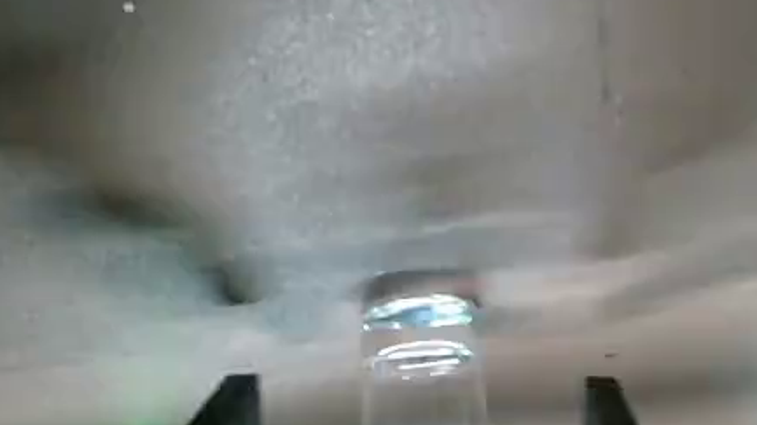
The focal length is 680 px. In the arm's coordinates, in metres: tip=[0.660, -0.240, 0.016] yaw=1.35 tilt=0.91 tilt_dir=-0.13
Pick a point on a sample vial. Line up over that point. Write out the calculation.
Sample vial: pixel (418, 350)
Where the gripper would land: (419, 326)
Offset right in the image ≈ 0.001 m
Offset up in the image ≈ 0.016 m, after correcting for the viewing angle (in raw pixels, the point is below the landing spot)
Image right, in the arm's axes = (cos(yaw), sin(yaw)) = (cos(1.35), sin(1.35)) = (0.219, 0.976)
Image up, in the arm's axes = (-sin(yaw), cos(yaw)) = (-0.976, 0.219)
Move = offset right × image right + offset up × image up = 0.001 × (0.219, 0.976) + 0.016 × (-0.976, 0.219) = (-0.015, 0.004) m
New position = tip + move = (0.660, -0.240) + (-0.015, 0.004) = (0.645, -0.236) m
Length of the move = √((-0.015)² + 0.004²) = 0.016 m
Lined up to begin with (within 0.02 m)? 0.016 < 0.02, so yes
